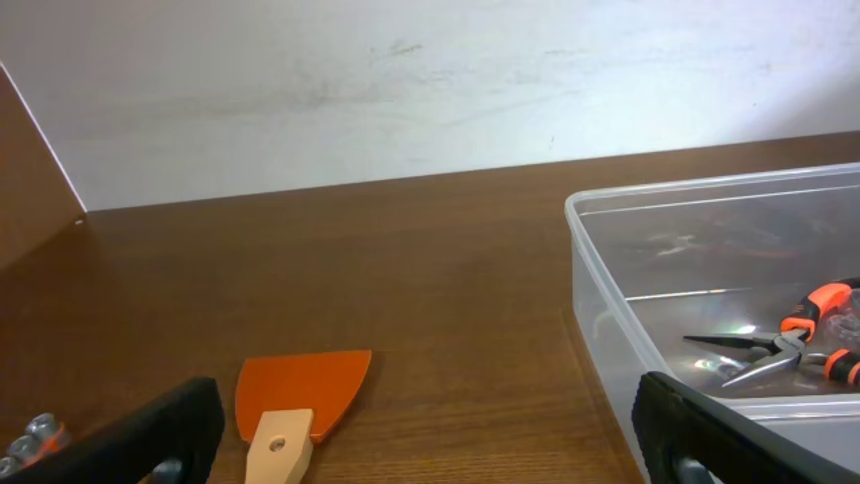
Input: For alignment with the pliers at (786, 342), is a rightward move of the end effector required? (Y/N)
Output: Y
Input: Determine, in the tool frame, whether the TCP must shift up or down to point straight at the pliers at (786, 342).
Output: down
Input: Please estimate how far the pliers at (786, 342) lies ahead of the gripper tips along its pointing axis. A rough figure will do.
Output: 16 cm
